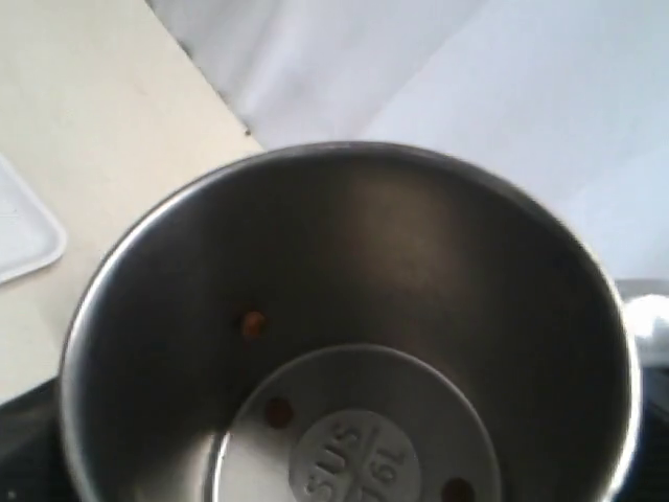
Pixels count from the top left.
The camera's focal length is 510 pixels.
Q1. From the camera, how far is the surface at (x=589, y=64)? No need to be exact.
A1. I'd estimate 46cm.

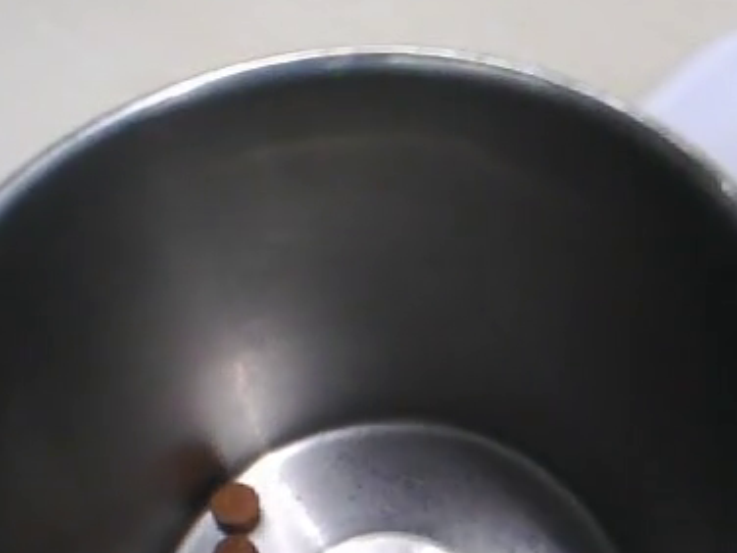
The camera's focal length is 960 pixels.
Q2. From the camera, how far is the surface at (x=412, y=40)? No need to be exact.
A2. I'd estimate 30cm.

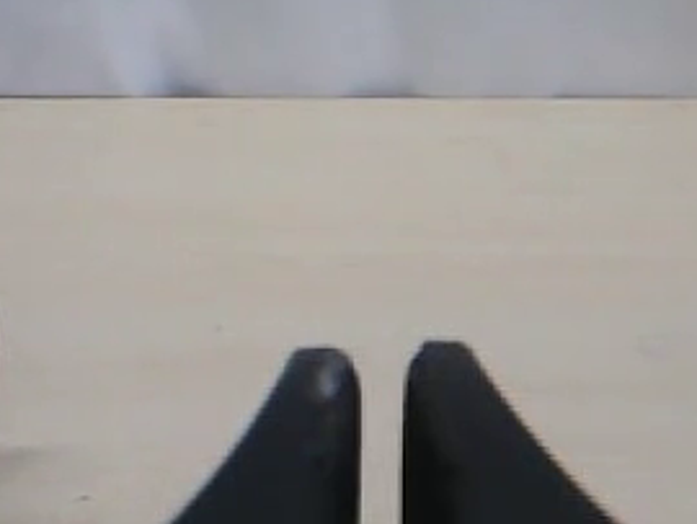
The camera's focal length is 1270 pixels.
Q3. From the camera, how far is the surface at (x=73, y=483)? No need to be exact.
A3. I'd estimate 44cm.

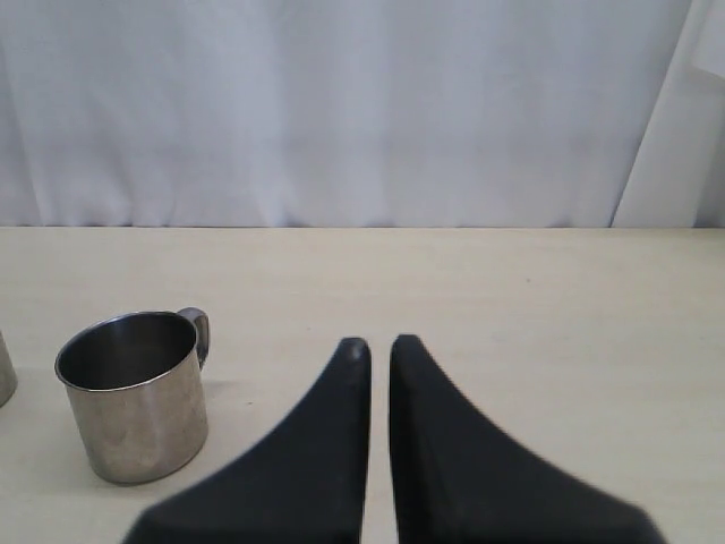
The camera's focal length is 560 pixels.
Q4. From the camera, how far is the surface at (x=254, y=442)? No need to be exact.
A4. I'd estimate 39cm.

